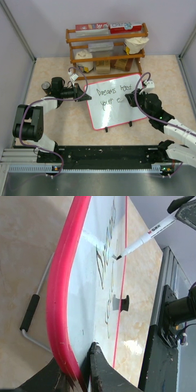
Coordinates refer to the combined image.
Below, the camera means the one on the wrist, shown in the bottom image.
[request] I need to center on the black grip at <30, 314>. Shift left or right?
[reply] left
[request] I need to center on the marker at <146, 235>. Shift left or right?
[reply] right
[request] Along the approach vector, what's the offset from the TCP to the black grip at <30, 314>, in centimetres?
[reply] 10.3 cm
[request] How far past the fingertips, in the pointing direction, is the marker at <146, 235>, in centimetres?
[reply] 16.3 cm
